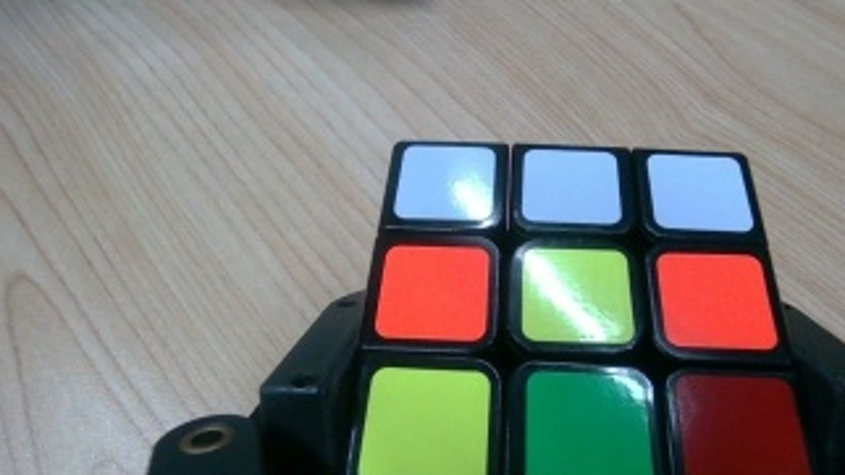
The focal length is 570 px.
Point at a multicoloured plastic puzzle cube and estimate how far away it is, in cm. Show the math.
Position in the image: (578, 326)
Endpoints: (363, 353), (790, 361)
Size in the image = √((790 - 363)² + (361 - 353)²) = 427 px
True size ≈ 5.4 cm
Depth = focal length · true size / size in the image = 570 · 5.4 / 427 = 7.2 cm
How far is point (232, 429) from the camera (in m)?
0.067
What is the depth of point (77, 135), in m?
0.166
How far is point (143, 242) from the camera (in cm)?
14.7
